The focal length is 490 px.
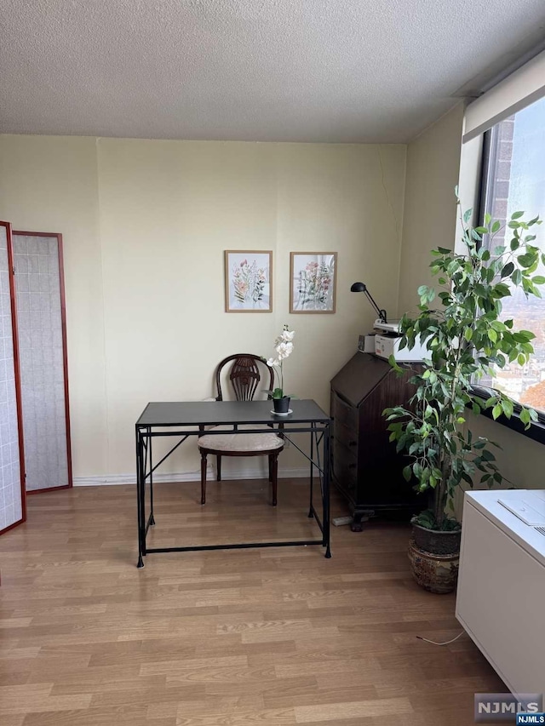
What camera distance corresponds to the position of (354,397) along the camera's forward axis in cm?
314

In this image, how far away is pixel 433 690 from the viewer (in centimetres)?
184

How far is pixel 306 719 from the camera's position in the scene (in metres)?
1.71

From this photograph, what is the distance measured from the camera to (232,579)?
254cm

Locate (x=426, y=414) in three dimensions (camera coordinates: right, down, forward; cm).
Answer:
(72, 24, 229)

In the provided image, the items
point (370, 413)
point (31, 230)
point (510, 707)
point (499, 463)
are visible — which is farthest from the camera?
point (31, 230)

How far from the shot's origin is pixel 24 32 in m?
2.11

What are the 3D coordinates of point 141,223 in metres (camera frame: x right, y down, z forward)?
(-0.97, -1.03, 3.62)

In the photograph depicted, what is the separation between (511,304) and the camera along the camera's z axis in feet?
8.32

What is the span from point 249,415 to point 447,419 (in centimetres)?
106

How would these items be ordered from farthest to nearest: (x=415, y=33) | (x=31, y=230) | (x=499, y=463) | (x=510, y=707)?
1. (x=31, y=230)
2. (x=499, y=463)
3. (x=415, y=33)
4. (x=510, y=707)

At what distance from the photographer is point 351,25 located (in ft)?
6.72

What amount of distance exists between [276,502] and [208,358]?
1.20m

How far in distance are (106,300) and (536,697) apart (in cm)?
333

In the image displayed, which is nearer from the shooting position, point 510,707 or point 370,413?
point 510,707

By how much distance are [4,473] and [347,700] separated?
7.69 ft

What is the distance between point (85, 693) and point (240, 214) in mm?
3031

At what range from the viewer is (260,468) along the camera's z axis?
12.9 feet

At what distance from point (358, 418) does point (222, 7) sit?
2166 millimetres

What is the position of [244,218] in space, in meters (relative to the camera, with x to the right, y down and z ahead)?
(-0.21, -1.09, 3.69)

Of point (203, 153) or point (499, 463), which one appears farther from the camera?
point (203, 153)

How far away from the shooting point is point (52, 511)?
333 centimetres

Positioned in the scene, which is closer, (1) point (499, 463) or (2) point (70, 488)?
(1) point (499, 463)
